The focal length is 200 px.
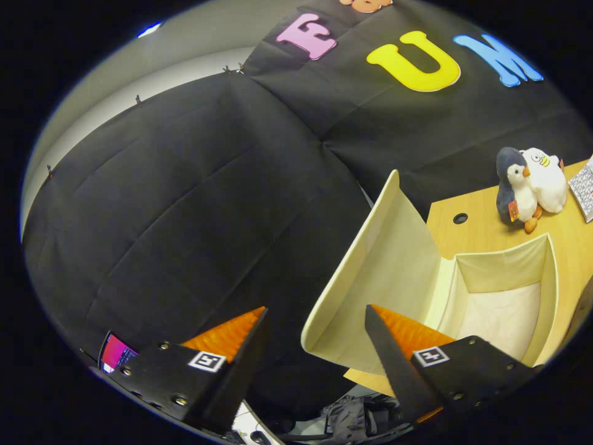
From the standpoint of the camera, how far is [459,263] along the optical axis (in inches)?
10.85

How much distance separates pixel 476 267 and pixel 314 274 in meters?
0.554

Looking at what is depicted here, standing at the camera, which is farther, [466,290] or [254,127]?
[254,127]

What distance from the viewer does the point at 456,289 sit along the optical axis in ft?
0.862

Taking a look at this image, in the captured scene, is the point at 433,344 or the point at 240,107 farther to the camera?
the point at 240,107

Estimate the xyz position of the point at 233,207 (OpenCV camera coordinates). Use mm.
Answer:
(-202, -57, 631)

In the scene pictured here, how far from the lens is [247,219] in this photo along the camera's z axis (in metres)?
0.647

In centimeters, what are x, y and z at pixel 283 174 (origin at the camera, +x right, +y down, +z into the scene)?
(-5.2, -20.6, 74.1)

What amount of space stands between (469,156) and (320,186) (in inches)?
25.19

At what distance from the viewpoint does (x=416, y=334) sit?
0.274 ft

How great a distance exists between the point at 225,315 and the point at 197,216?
1.176 feet

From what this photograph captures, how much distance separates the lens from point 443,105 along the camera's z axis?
18.33 inches

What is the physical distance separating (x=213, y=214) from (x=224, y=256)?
6.04 inches

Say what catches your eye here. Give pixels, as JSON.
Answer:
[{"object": "wooden counter", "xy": [576, 241]}]

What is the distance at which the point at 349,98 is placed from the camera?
26.41 inches

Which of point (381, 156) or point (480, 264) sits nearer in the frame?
point (480, 264)

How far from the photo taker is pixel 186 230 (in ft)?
1.784

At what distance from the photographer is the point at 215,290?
0.547 meters
